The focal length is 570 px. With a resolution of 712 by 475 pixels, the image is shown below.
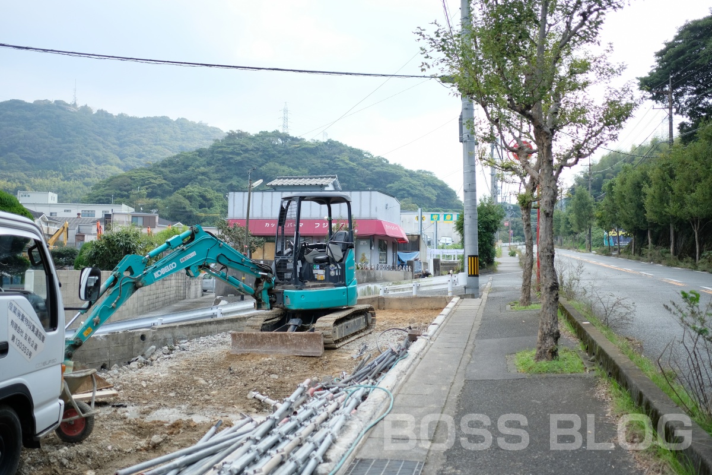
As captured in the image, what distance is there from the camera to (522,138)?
14938 mm

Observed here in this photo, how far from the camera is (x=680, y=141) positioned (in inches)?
1479

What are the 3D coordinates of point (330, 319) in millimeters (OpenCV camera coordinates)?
(-524, 1668, 11602)

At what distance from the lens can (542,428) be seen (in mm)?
5262

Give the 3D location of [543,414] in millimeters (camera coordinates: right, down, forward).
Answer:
(1857, 1751, 5652)

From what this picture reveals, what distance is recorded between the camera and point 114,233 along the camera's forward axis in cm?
2033

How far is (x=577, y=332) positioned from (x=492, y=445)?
5.44 metres

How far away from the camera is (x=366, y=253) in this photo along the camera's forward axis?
147ft

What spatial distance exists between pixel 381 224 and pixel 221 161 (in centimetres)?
3391

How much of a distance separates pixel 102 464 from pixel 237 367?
14.7 ft

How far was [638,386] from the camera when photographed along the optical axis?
542cm

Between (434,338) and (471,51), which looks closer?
(471,51)

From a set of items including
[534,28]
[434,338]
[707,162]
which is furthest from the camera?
[707,162]

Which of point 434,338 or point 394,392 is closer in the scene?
point 394,392

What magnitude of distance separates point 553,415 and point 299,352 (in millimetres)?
6214

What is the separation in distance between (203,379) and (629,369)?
253 inches

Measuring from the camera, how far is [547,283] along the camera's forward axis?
304 inches

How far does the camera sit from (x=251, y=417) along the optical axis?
253 inches

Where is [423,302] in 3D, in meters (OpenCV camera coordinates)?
(2.31, 2.21, 19.47)

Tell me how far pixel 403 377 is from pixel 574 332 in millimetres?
4141

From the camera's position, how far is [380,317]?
17.6 metres

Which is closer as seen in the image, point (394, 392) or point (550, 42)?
point (394, 392)

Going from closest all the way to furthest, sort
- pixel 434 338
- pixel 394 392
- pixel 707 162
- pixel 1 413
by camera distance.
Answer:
1. pixel 1 413
2. pixel 394 392
3. pixel 434 338
4. pixel 707 162
